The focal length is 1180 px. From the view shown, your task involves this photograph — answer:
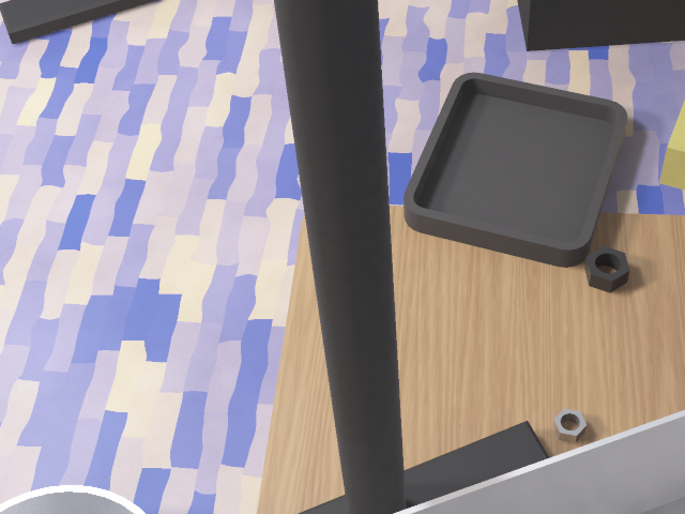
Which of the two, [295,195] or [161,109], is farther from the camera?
[161,109]

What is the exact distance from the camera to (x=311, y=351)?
57.2 centimetres

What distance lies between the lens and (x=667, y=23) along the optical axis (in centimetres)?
67.7

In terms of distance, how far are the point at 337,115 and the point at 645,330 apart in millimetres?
315

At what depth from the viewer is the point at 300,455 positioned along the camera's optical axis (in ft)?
1.77

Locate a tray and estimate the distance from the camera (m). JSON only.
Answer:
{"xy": [517, 169], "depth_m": 0.631}

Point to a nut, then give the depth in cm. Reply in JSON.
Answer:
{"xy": [609, 260], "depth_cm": 58.8}

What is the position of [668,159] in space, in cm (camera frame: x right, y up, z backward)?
(16.8, 5.1, -60.7)

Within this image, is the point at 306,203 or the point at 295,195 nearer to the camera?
the point at 306,203

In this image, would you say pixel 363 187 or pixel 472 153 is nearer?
pixel 363 187

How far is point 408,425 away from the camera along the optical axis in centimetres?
54.4

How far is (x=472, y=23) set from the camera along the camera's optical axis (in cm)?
71.0

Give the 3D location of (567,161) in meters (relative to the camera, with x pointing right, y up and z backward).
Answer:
(0.121, 0.051, -0.633)

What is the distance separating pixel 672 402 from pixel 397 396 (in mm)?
180

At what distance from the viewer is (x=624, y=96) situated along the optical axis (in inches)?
26.14

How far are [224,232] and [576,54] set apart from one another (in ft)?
0.77

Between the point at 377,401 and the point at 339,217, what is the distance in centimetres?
10.1

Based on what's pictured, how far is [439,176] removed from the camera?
63.2 centimetres

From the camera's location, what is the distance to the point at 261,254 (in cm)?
61.2
